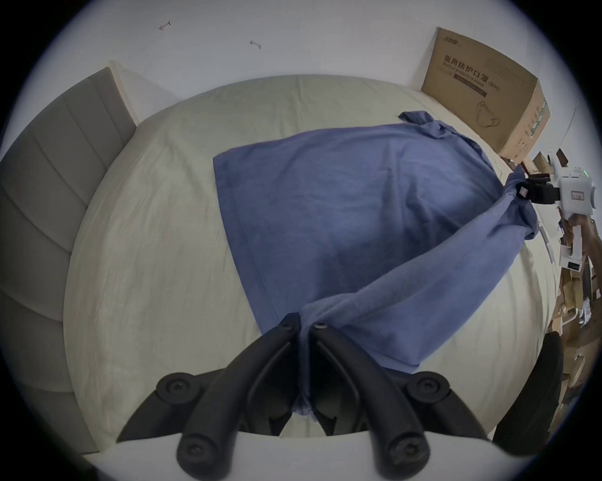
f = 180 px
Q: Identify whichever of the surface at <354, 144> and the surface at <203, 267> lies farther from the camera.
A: surface at <354, 144>
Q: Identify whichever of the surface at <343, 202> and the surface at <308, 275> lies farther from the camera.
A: surface at <343, 202>
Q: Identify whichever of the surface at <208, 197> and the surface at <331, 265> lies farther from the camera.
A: surface at <208, 197>
